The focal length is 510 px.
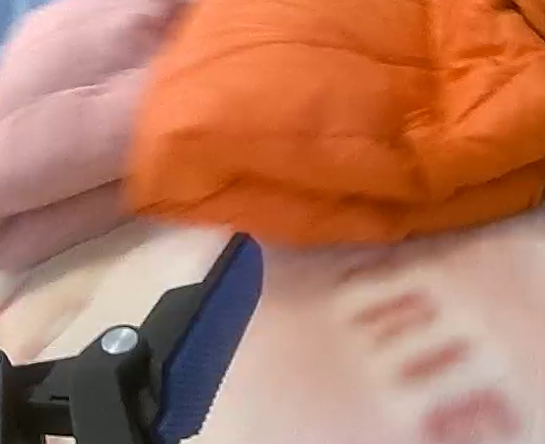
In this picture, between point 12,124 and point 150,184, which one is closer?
point 150,184

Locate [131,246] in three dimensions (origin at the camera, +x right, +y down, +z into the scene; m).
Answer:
(-0.084, 0.017, 0.298)

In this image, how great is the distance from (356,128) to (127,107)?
0.167 meters

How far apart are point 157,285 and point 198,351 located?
18.1 centimetres

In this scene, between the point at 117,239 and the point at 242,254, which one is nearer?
the point at 242,254

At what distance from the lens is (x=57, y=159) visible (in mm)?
305

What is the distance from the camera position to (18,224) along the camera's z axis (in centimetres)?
33.7

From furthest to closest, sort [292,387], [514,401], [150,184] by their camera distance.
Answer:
[150,184]
[292,387]
[514,401]

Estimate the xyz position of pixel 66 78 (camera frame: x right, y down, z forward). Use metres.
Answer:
(-0.144, -0.086, 0.319)

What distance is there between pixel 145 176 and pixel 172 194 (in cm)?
1.6

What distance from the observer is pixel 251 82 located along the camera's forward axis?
0.642 feet

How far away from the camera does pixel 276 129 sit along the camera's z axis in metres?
0.193

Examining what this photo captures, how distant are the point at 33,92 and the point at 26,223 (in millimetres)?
89

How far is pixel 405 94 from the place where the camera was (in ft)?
0.623

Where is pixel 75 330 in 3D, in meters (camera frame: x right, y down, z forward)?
(-0.114, 0.065, 0.273)

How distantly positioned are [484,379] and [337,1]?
0.172 meters

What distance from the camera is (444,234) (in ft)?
0.669

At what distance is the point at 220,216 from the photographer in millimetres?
219

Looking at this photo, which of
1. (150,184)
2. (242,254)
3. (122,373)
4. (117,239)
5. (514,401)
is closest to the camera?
(122,373)

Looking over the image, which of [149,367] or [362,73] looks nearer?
[149,367]

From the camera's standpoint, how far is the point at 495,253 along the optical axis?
0.185 metres

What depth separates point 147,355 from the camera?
0.273ft

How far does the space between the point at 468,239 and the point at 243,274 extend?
0.380ft
